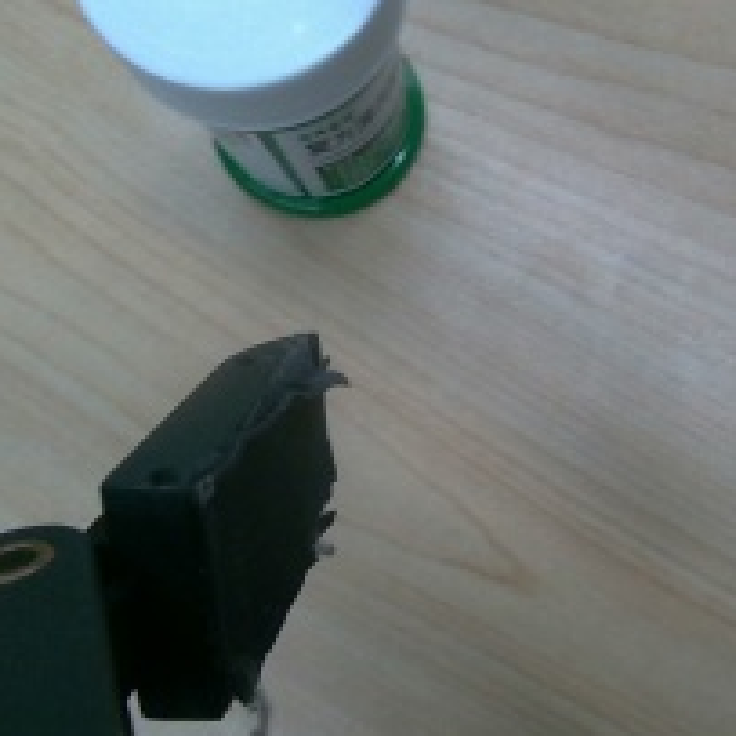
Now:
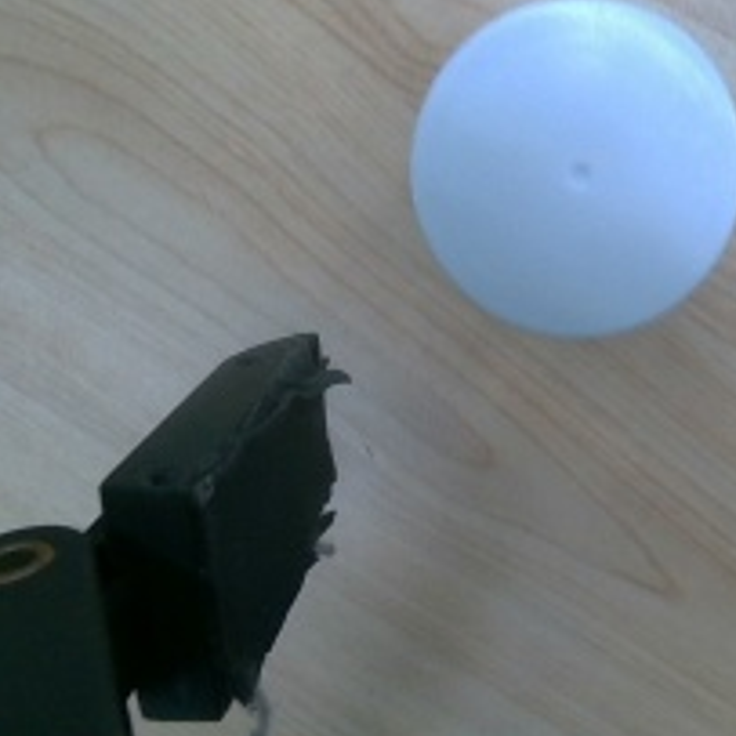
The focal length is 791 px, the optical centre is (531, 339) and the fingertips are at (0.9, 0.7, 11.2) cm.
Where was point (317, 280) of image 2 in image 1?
[91, 262]
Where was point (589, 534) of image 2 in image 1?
[412, 516]
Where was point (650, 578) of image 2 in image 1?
[494, 564]
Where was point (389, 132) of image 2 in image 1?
[156, 110]
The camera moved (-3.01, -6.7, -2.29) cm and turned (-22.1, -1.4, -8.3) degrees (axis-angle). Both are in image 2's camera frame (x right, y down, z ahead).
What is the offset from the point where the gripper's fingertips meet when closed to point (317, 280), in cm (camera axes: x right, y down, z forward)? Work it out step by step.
In image 1: (91, 262)
Lens distortion: small
Without the rotation = (91, 262) rotated by (22.1, 1.4, 8.3) degrees = (98, -145)
Parallax in y = -145 - 280 = -425 px
Pixels from centre = -145 - 339 = -484 px
Depth = (focal length * move down - pixels from centre * move ahead) / parallax = (791 * (-6.7) - (-484) * (-2.29)) / (-425) = (-5299.7 - 1108.36) / (-425) = -6408.06 / (-425) = 15.1 cm
Right of the camera = (x - centre x) * depth / focal length = (317 - 531) * 15.1 / 791 = -4.1 cm
Down from the camera = (y - centre y) * depth / focal length = (280 - 339) * 15.1 / 791 = -1.1 cm
From the fingertips = (right, down, depth) - fingertips = (-4.1, -1.1, 15.1) - (0.9, 0.7, 11.2) = (-5.0, -1.8, 3.9) cm
Between the fingers? no
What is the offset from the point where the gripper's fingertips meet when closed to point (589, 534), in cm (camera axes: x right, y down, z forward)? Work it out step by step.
In image 1: (412, 516)
Lens distortion: small
Without the rotation = (412, 516) rotated by (22.1, 1.4, 8.3) degrees = (431, 190)
Parallax in y = 190 - 534 = -344 px
Pixels from centre = 190 - 339 = -149 px
Depth = (focal length * move down - pixels from centre * move ahead) / parallax = (791 * (-6.7) - (-149) * (-2.29)) / (-344) = (-5299.7 - 341.21) / (-344) = -5640.91 / (-344) = 16.4 cm
Right of the camera = (x - centre x) * depth / focal length = (589 - 531) * 16.4 / 791 = 1.2 cm
Down from the camera = (y - centre y) * depth / focal length = (534 - 339) * 16.4 / 791 = 4.0 cm
From the fingertips = (right, down, depth) - fingertips = (1.2, 4.0, 16.4) - (0.9, 0.7, 11.2) = (0.3, 3.3, 5.2) cm
Between the fingers? no
